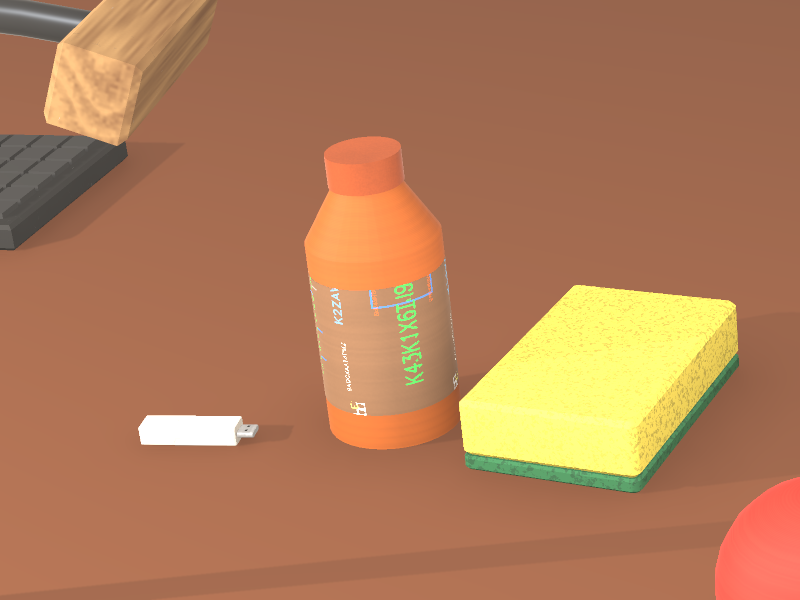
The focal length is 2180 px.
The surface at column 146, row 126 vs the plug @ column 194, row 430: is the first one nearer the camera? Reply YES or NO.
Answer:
NO
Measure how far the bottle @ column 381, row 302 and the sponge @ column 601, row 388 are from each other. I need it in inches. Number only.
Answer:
3.6
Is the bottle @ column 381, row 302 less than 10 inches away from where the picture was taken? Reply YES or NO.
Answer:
NO
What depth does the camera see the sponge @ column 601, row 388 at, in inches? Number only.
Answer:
32.5
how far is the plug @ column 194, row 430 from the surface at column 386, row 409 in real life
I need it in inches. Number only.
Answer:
3.2
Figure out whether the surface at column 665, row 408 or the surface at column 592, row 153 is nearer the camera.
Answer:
surface at column 665, row 408
